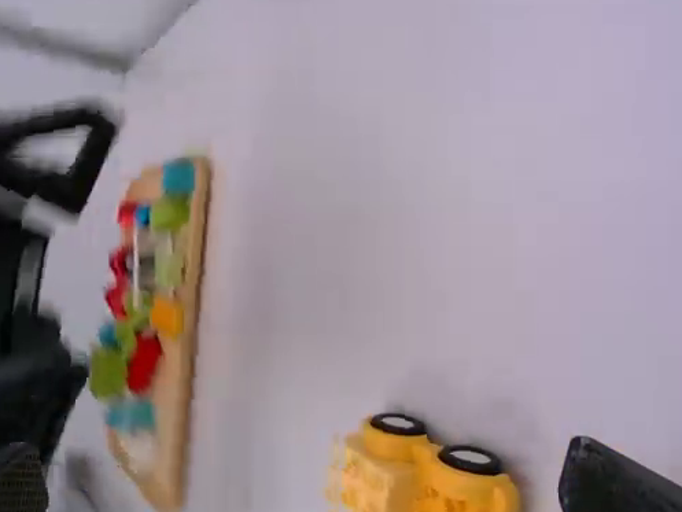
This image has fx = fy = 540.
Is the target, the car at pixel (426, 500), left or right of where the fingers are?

right

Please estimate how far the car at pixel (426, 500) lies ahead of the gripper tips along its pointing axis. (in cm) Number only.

10.7

